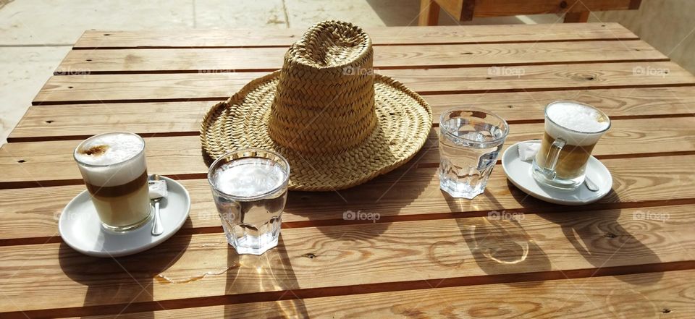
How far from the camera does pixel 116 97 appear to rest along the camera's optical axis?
131 cm

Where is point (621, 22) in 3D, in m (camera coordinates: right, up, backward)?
(1.64, 0.82, -3.18)

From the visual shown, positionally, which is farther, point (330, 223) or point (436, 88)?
point (436, 88)

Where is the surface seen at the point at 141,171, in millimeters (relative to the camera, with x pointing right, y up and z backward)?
(-329, -19, -852)

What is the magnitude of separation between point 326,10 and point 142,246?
125 inches

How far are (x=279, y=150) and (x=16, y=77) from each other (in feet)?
7.98

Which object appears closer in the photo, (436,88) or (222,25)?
(436,88)

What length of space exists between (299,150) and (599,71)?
0.96 meters

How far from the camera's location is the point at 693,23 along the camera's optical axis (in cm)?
268

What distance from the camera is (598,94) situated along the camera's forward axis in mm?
1399

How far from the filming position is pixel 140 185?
2.81 feet

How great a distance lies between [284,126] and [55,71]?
0.76 metres

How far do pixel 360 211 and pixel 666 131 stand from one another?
78cm

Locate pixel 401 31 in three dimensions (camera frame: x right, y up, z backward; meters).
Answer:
(0.18, 0.43, -1.78)

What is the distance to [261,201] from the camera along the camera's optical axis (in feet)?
2.64

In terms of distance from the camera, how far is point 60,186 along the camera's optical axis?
38.9 inches

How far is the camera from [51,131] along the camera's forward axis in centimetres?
115

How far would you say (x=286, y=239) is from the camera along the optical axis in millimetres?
895

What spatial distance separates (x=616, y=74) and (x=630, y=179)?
1.85 ft

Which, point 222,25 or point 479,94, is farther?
point 222,25

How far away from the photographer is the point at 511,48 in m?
1.66

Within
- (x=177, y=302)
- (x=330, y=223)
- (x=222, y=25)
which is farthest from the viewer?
(x=222, y=25)

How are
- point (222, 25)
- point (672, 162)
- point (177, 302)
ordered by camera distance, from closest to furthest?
point (177, 302) < point (672, 162) < point (222, 25)
